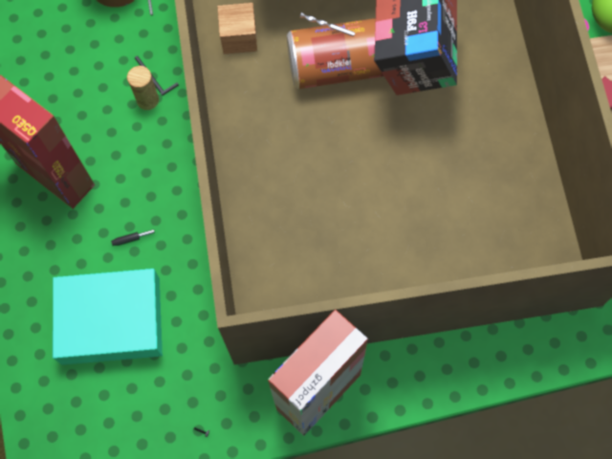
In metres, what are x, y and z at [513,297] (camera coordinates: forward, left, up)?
(0.932, -0.200, -0.066)

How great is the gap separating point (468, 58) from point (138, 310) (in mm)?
481

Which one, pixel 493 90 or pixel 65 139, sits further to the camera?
pixel 493 90

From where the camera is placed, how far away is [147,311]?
1.004 metres

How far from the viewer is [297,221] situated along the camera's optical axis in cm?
107.0

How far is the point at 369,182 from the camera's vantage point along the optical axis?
42.67 inches

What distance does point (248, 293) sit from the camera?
104.4 cm

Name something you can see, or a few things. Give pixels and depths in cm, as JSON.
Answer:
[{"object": "cube", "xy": [237, 28], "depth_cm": 110.5}, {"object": "box", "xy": [106, 316], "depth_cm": 100.2}]

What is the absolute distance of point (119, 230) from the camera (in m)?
1.073

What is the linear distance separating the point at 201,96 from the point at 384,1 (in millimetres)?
217

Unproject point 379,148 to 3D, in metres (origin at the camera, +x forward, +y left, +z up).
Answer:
(1.097, -0.083, 0.092)

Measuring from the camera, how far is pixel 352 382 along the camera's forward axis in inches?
39.23

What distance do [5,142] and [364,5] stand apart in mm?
451

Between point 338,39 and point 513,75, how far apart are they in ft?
0.712

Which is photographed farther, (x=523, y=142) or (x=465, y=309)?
(x=523, y=142)

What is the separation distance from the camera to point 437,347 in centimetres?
102.4

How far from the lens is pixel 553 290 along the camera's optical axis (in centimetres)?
92.8

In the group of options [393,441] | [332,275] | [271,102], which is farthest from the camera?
[393,441]
